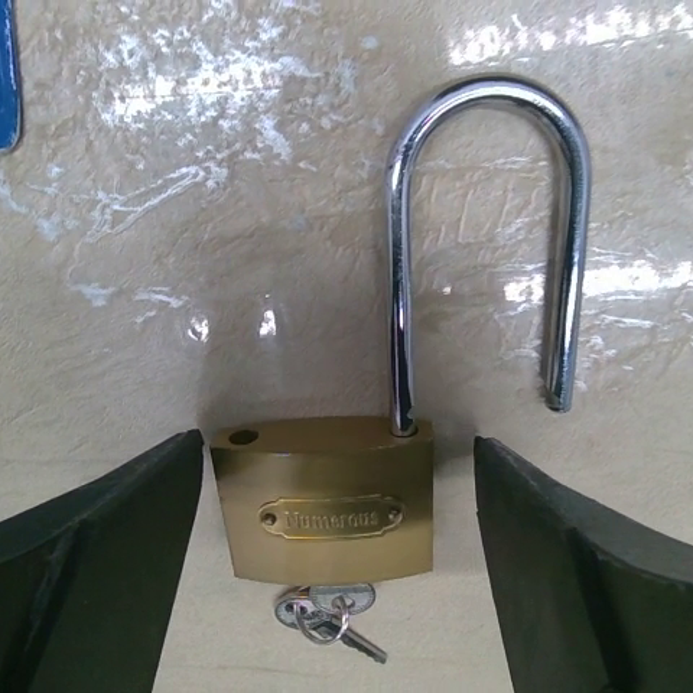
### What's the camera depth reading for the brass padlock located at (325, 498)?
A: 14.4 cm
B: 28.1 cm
A

